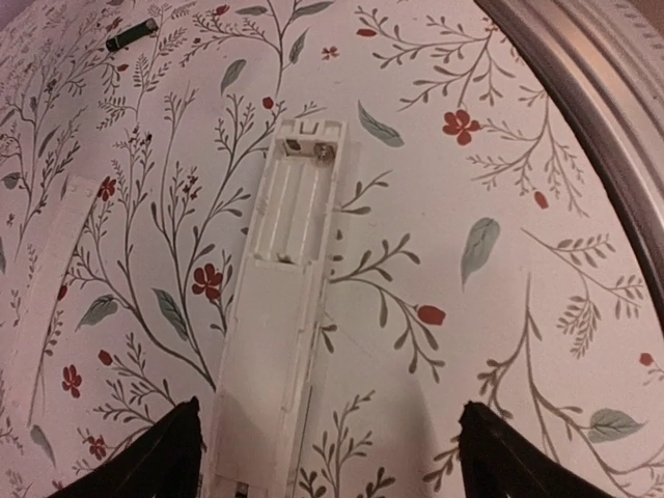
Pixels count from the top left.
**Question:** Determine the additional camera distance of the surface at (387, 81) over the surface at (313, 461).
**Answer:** 45 millimeters

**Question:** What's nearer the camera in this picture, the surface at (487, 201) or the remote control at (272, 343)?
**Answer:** the remote control at (272, 343)

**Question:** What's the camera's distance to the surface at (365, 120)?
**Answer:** 155 millimeters

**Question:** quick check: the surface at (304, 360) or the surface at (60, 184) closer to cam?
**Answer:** the surface at (304, 360)

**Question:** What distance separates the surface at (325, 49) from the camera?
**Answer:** 173 millimeters

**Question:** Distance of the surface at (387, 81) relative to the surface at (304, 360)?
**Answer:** 134 millimeters

